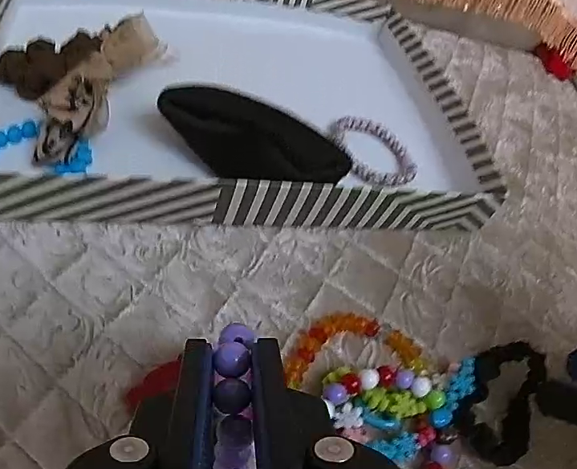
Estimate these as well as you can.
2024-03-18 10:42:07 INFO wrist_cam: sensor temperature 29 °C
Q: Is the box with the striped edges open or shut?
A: The box is open, with its inside in view.
Q: At what distance from the camera does pixel x=463, y=255 appear in mm? Answer in a sentence.
A: The distance between the camera and pixel x=463, y=255 comes out to 300 millimetres.
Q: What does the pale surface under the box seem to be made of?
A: Quilted fabric
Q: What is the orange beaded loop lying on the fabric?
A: A beaded bracelet
Q: How far off is pixel x=474, y=229 from whoever took this picture in mm? Answer in a sentence.
A: The depth at pixel x=474, y=229 is 314 millimetres.
Q: How far away does the striped shallow box @ x=216, y=201 sit from the point where this was shot in mm? Answer in a sentence.
A: In camera coordinates, the striped shallow box @ x=216, y=201 has a depth of 240 millimetres.
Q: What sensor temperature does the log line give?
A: The log line gives a sensor temperature of 29 °C.
Q: Camera distance of pixel x=258, y=128 in mm? Answer in a sentence.
A: The distance between the camera and pixel x=258, y=128 comes out to 248 millimetres.
